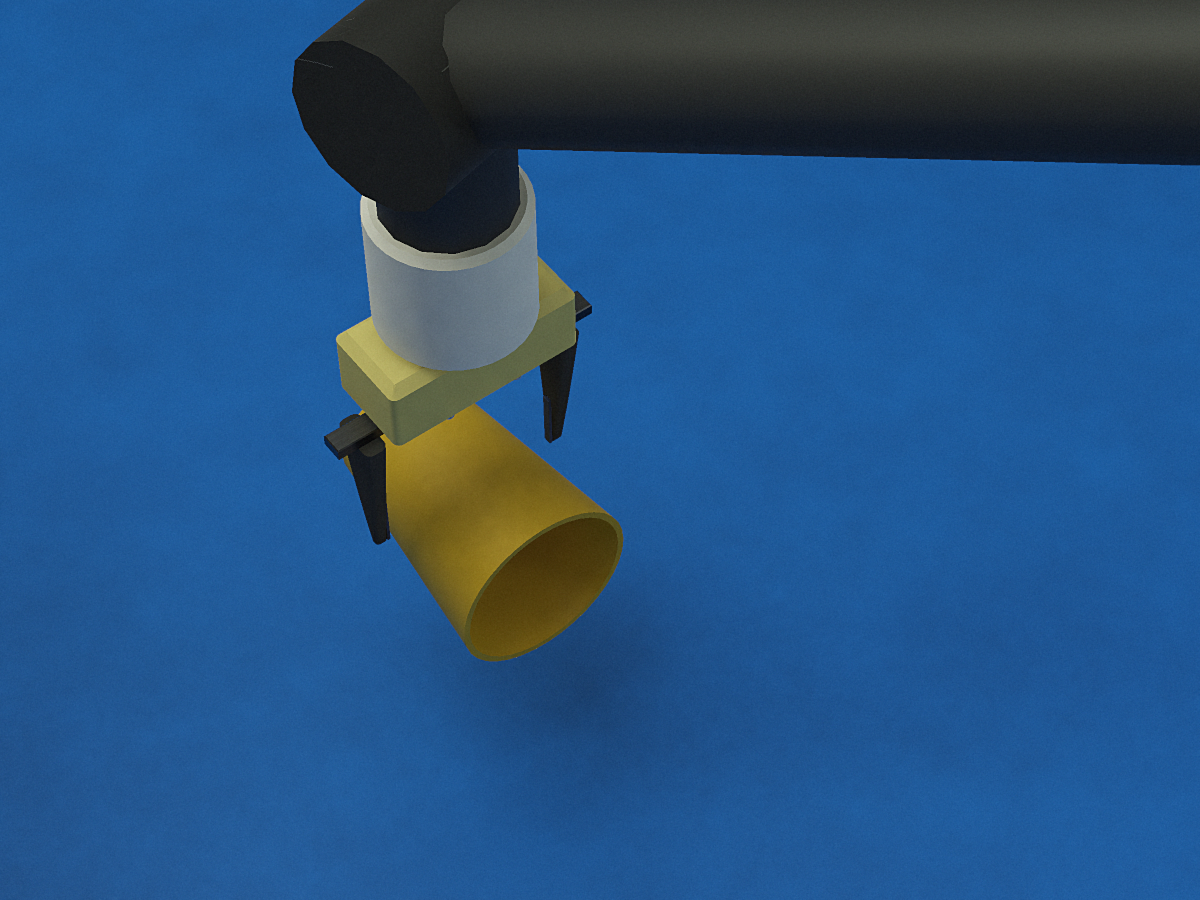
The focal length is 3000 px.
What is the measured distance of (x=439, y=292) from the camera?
3.748 feet

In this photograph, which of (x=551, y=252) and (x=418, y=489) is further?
(x=551, y=252)

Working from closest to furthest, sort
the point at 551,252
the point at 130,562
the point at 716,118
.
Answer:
the point at 716,118 → the point at 130,562 → the point at 551,252

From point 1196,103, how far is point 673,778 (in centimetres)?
57.0

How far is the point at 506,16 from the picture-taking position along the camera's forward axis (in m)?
1.042

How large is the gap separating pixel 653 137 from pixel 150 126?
749 mm

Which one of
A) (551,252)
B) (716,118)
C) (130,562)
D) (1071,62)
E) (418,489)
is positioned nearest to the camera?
(1071,62)

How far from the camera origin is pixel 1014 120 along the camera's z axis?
90.7 centimetres

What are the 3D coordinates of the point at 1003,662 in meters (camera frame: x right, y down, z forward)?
(0.188, 0.099, 1.397)

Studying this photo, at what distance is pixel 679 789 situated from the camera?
4.438ft

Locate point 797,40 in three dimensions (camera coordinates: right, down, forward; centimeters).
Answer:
(6.3, -13.0, 95.4)

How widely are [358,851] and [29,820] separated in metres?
0.152

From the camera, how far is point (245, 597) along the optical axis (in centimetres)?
144.6

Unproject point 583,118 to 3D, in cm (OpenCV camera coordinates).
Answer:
(-0.6, -11.3, 102.1)

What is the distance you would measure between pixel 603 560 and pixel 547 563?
30 mm

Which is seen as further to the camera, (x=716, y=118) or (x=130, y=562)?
(x=130, y=562)

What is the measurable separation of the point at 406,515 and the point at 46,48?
1.947 ft

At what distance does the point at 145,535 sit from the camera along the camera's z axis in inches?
58.19

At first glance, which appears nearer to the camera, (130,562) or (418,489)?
(418,489)

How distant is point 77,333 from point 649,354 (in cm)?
30.3

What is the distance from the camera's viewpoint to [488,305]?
3.786ft

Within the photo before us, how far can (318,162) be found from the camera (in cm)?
167.4

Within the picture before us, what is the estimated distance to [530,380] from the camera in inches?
60.76
